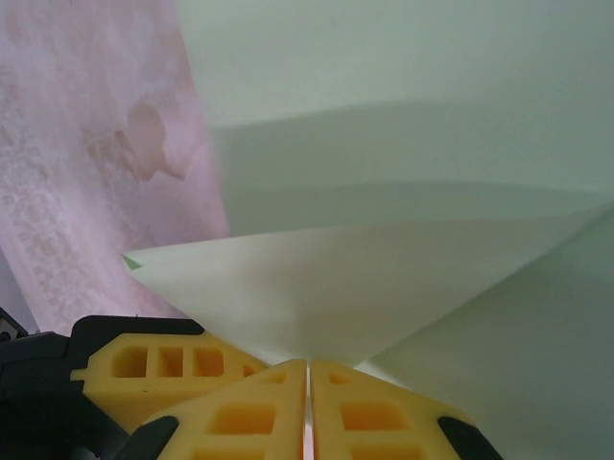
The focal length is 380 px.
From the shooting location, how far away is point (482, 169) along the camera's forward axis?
2.42 inches

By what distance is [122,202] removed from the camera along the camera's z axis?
0.549 feet

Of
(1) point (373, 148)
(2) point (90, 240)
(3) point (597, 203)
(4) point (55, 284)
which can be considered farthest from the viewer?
(4) point (55, 284)

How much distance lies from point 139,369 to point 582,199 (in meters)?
0.119

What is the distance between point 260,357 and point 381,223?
0.057 m

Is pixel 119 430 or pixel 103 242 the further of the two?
pixel 103 242

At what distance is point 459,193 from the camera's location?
65 millimetres

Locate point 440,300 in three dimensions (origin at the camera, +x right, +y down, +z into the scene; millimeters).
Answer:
(26, 13, 74)

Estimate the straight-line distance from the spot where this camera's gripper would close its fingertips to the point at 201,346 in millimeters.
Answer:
41

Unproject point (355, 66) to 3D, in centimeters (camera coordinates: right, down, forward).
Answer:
(0.9, -3.1, 7.0)

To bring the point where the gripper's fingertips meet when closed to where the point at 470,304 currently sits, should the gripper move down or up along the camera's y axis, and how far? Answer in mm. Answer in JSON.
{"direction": "up", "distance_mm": 22}

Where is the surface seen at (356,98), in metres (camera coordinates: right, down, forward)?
(0.009, -0.026, 0.072)

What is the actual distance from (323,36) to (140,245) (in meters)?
0.134

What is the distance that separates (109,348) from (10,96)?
0.199 meters

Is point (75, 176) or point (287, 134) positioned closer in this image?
point (287, 134)

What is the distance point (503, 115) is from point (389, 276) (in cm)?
3.7

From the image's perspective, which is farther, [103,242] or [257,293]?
[103,242]

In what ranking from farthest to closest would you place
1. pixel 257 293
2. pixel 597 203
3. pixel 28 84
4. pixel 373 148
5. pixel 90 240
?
pixel 90 240, pixel 28 84, pixel 257 293, pixel 373 148, pixel 597 203

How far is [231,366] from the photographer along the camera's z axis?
11.5 cm

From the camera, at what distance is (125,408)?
0.103 metres

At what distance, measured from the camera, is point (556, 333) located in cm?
6.3

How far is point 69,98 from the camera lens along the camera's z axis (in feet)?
0.538

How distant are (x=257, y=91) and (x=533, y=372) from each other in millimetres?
82

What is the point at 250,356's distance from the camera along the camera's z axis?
0.382 feet

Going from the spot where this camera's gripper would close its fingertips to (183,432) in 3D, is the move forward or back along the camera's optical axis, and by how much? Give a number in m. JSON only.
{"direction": "back", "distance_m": 0.035}

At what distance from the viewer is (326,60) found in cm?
7.3

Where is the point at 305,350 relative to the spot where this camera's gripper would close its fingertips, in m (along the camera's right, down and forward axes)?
(-0.001, -0.006, 0.002)
